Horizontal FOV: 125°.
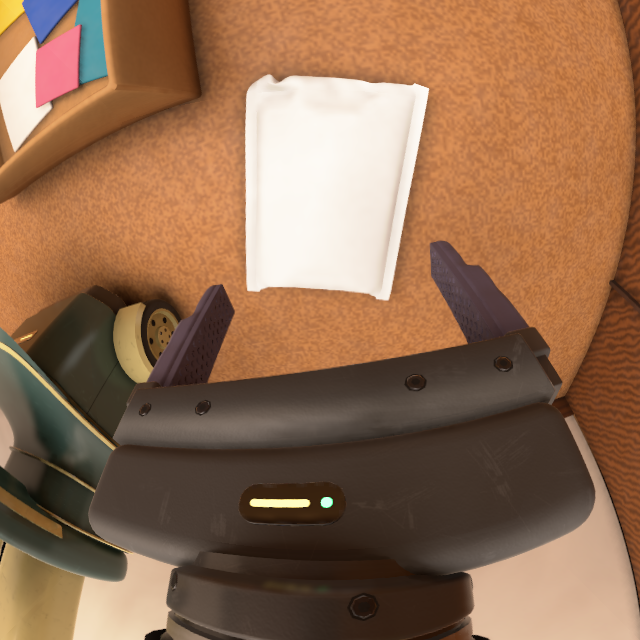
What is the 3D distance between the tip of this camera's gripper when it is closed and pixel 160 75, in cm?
26.2

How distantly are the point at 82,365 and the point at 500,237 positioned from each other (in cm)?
62.9

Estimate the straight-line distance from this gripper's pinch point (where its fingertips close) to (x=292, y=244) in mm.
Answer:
222

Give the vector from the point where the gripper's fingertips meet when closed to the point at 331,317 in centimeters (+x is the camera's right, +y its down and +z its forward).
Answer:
(1.6, 1.8, 32.9)

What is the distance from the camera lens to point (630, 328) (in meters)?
0.360

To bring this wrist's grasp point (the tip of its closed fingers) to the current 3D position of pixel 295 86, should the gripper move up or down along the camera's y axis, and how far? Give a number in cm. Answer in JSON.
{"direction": "up", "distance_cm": 22.7}

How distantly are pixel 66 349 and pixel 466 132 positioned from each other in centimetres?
59.3

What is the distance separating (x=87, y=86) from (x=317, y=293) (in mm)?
497

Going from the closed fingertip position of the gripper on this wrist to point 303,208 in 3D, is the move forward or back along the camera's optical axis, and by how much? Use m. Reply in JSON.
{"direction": "forward", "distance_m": 0.175}

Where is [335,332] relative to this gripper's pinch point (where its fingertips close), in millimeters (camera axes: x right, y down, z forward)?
(24, 43, 348)

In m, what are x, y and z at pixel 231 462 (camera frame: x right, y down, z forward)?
(-0.018, 0.028, 0.052)

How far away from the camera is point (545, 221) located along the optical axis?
35.3cm

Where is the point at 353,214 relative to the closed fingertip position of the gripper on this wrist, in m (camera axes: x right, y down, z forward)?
(0.037, -0.103, 0.179)

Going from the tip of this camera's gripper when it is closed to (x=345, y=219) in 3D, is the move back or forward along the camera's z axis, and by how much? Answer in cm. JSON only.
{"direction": "forward", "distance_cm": 18.2}

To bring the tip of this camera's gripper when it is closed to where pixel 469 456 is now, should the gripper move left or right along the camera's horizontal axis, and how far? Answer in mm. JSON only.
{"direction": "right", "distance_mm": 23}

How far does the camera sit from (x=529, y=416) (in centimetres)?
4.3

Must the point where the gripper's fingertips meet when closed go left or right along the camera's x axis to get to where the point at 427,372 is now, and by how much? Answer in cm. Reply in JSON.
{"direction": "right", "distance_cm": 2.0}

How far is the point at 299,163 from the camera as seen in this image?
29.3 centimetres

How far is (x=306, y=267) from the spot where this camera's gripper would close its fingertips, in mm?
231

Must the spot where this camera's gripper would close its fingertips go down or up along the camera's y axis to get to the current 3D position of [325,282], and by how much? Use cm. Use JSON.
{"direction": "up", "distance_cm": 2.9}
